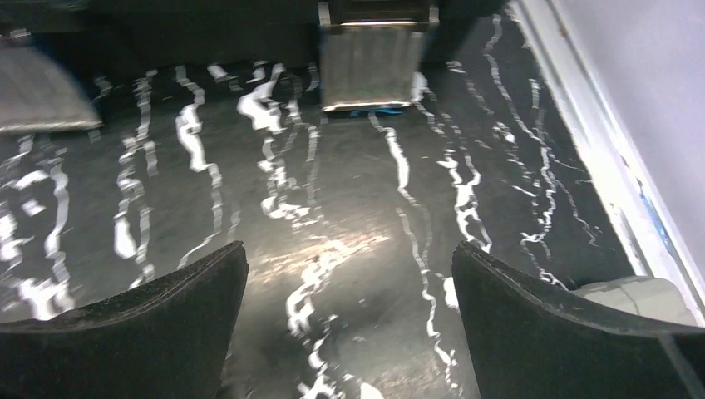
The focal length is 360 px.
### Estimate the true distance between the spot at pixel (322, 133) and the spot at pixel (391, 18). (Unit: cm) Digits only.
9.6

### From this vantage point, how far off is the spot at pixel (322, 133)? (Unit: cm) Digits only.
27.2

### How far back from the lens is the spot at pixel (61, 20)? (Unit: cm) Digits only.
17.8

### Between the spot at pixel (391, 18) and the spot at pixel (257, 105), which is nearer the lens?
spot at pixel (391, 18)

